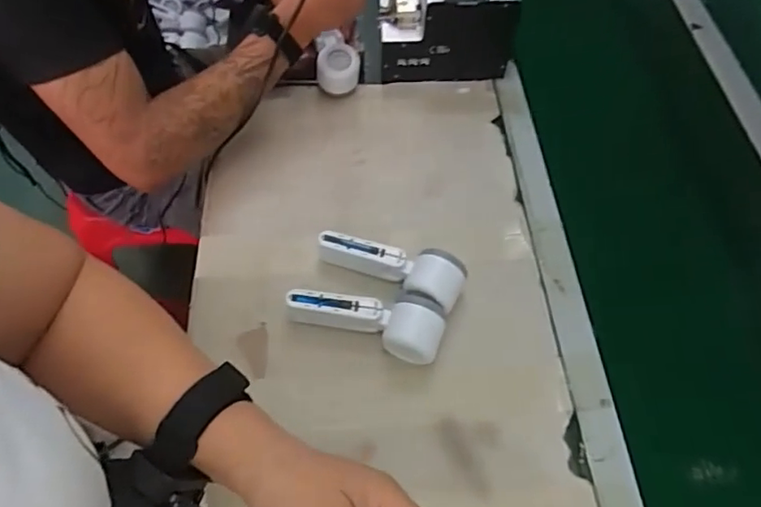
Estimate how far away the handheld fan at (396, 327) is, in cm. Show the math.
Endpoints: (289, 292), (440, 348)
Actual span ≈ 17.4 cm
Apparent span = √((440 - 289)² + (348 - 292)²) = 161 px
Focal length ≈ 570 px
Distance from the camera = focal length × actual span / apparent span = 570 × 17.4 / 161 = 61.6 cm
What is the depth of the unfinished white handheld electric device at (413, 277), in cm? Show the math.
Endpoints: (322, 233), (462, 293)
Actual span ≈ 17.5 cm
Apparent span = √((462 - 322)² + (293 - 233)²) = 152 px
Distance from the camera = focal length × actual span / apparent span = 570 × 17.5 / 152 = 65.6 cm
